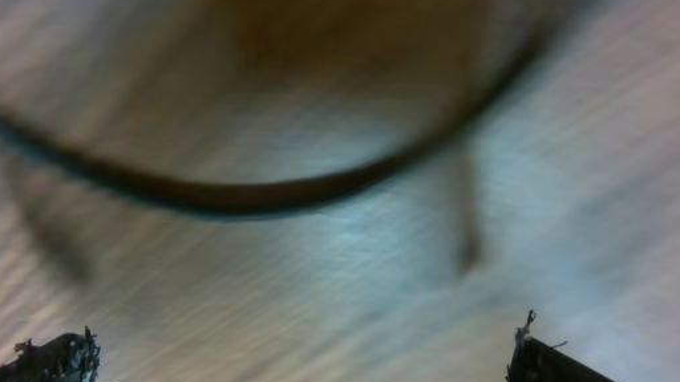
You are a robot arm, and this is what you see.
- Which is closer to the camera if you compare the spot at pixel (433, 374) and the spot at pixel (345, 157)?
- The spot at pixel (345, 157).
- Under 0.05 m from the camera, the spot at pixel (397, 106)? Return a boolean.
- False
- Which has the larger depth value, the spot at pixel (567, 3) or the spot at pixel (676, 186)?
- The spot at pixel (676, 186).
- Let me know the depth of the spot at pixel (423, 137).
- 0.088 m.
- what depth is the spot at pixel (448, 218) at
- 0.100 m.
